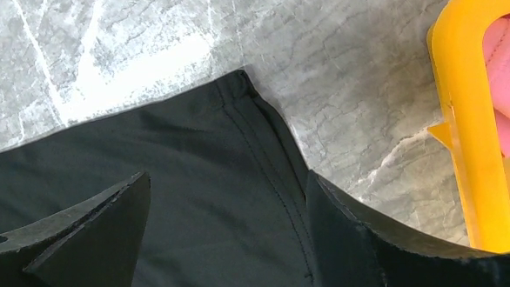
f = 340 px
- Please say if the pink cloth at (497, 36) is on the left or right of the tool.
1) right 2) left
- 1)
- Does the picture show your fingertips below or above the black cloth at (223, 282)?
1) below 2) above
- 2)
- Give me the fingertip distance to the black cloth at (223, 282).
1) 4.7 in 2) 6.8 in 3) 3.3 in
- 1)
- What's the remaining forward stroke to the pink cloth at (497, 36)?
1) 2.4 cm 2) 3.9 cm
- 2)
